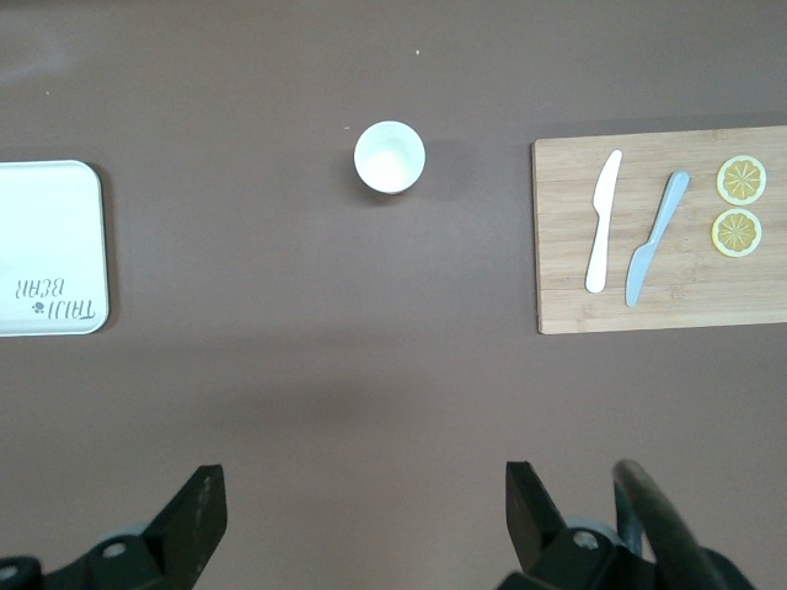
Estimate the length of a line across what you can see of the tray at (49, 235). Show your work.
Real span ≈ 22.2 cm
Edges: (54, 161), (54, 334)
Span in pixels = 334 - 161 = 173 px
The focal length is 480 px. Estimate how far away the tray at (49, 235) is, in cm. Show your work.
Distance from the camera = focal length × real span / span in pixels = 480 × 22.2 / 173 = 61.6 cm
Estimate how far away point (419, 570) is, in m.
0.621
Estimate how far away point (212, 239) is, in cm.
60.5
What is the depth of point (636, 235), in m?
0.579
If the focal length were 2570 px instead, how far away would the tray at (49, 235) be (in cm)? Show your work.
Distance from the camera = focal length × real span / span in pixels = 2570 × 22.2 / 173 = 329.8 cm
